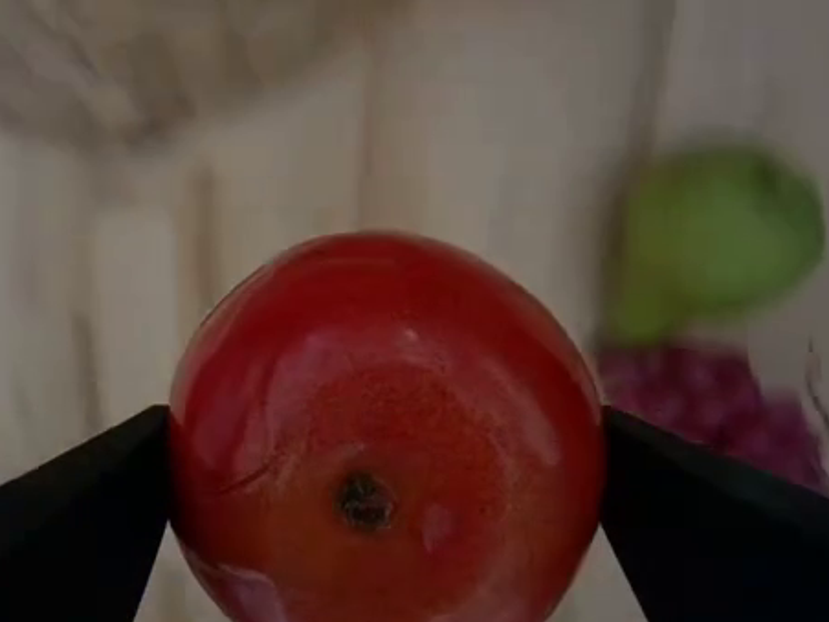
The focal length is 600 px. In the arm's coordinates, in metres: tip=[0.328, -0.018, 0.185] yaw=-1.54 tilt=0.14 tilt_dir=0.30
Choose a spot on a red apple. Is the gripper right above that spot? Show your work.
Red apple: at (386, 441)
Where the gripper would land: (391, 439)
Error right in the image ~ -0.002 m
Error up in the image ~ 0.006 m
Image right, in the arm's axes = (cos(yaw), sin(yaw)) = (cos(-1.54), sin(-1.54)) = (0.031, -1.000)
Image up, in the arm's axes = (-sin(yaw), cos(yaw)) = (1.000, 0.031)
Move = error right * image right + error up * image up = -0.002 * (0.031, -1.000) + 0.006 * (1.000, 0.031) = (0.006, 0.002) m
Goal = tip + move = (0.328, -0.018) + (0.006, 0.002) = (0.334, -0.016) m
Distance to move = sqrt(0.006**2 + 0.002**2) = 0.006 m
Lined up (within 0.02 m)? 0.006 < 0.02, so yes
